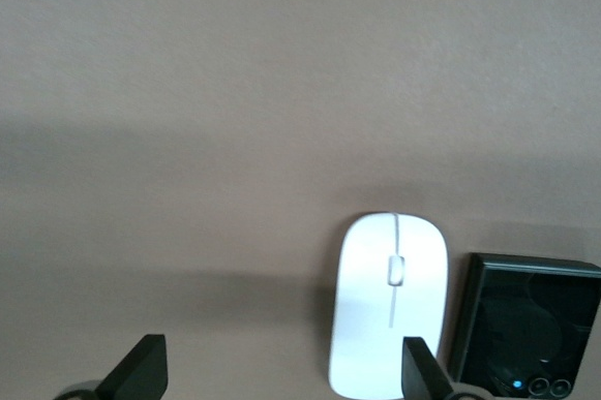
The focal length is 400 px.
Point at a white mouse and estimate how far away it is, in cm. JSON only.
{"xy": [389, 302], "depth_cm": 20.5}
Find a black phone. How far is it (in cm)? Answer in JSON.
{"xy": [526, 324], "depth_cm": 22.4}
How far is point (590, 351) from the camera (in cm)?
24.4
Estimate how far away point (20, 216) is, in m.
0.21
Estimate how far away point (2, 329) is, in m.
0.22
